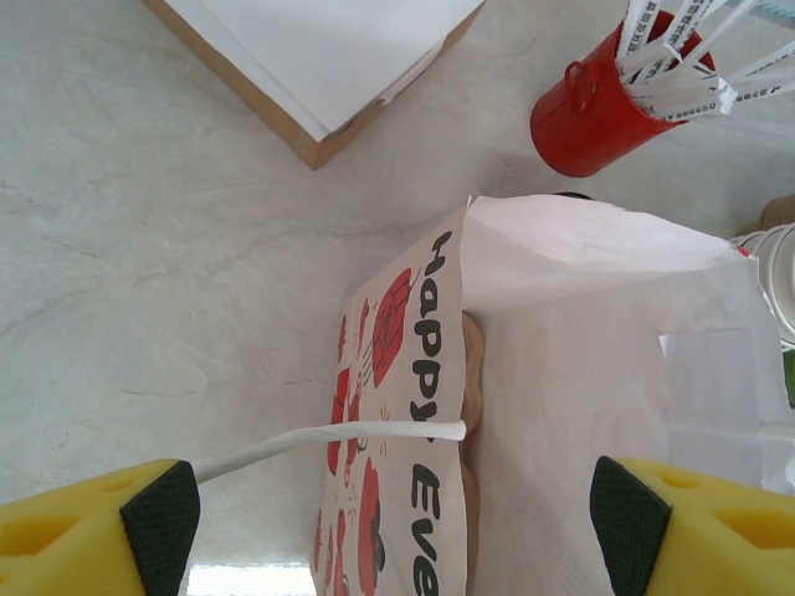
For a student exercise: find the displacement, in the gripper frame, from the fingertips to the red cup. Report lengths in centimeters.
right by 16.1, up by 2.8, forward by 35.1
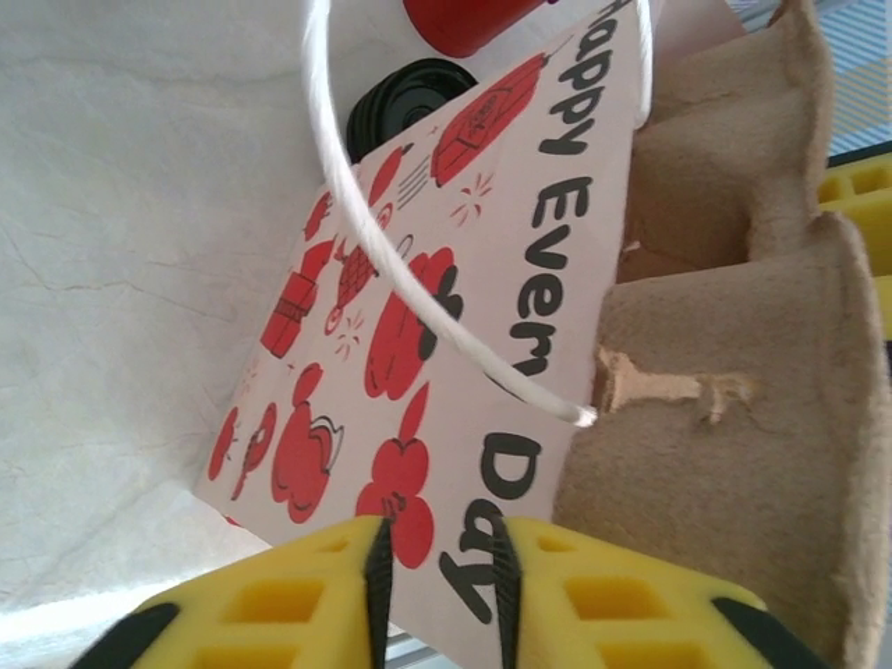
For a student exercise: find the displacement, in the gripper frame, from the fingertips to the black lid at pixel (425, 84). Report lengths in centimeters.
left by 0.8, up by 6.4, forward by 33.1
